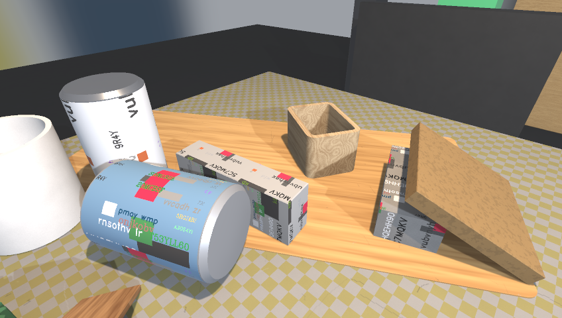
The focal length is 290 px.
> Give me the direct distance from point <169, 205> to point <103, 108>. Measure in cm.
10
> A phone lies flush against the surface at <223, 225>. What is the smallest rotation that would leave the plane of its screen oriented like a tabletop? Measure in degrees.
90
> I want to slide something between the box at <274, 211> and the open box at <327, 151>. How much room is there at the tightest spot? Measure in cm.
6
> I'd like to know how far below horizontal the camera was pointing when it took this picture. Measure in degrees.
33
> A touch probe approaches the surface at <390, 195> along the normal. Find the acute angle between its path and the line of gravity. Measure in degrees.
0
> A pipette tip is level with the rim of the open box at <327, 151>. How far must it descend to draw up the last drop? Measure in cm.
5
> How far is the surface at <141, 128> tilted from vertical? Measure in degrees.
0
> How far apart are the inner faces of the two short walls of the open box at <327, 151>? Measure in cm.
8
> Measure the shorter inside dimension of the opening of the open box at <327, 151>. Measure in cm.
5
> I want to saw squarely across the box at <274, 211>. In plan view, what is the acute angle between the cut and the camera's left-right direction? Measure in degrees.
55
